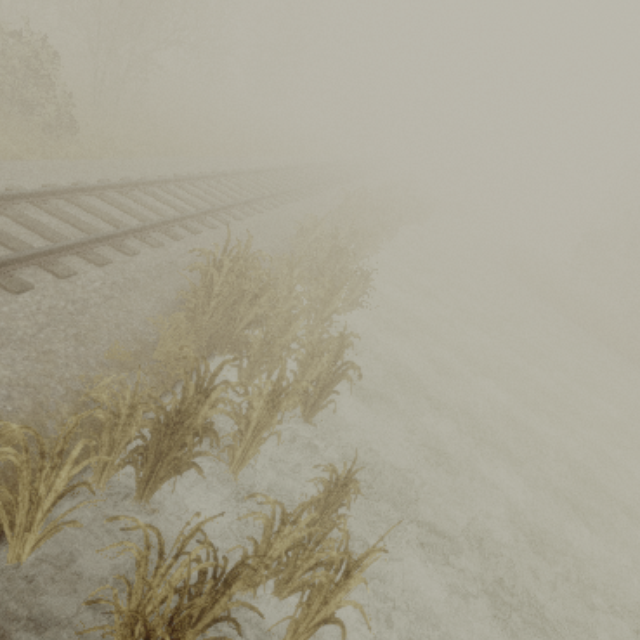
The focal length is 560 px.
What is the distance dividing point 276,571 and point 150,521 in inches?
61.8

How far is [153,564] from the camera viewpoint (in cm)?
546

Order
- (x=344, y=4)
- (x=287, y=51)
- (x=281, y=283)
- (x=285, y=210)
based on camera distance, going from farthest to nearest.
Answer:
(x=344, y=4) > (x=287, y=51) > (x=285, y=210) > (x=281, y=283)

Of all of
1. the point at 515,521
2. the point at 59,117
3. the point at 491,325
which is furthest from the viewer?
the point at 491,325

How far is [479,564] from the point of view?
8181 millimetres

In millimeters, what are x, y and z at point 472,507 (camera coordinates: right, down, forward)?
(2772, 3415, 9673)

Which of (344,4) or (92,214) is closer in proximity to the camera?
(92,214)

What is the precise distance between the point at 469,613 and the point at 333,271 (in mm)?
9423

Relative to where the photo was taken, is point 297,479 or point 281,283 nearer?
point 297,479

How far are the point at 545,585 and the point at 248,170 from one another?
57.9 ft

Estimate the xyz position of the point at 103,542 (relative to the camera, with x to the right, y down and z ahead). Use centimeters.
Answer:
(-224, 230, 543)

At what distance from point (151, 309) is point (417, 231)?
103 feet

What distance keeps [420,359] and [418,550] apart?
328 inches

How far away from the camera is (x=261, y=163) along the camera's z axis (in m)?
27.2

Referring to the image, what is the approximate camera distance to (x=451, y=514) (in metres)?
9.12

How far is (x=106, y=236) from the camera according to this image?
32.8ft

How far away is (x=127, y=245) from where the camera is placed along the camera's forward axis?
10465mm

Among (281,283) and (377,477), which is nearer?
(377,477)

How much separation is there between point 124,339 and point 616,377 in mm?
25385

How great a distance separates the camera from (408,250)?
30455 millimetres

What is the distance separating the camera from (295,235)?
59.9 feet
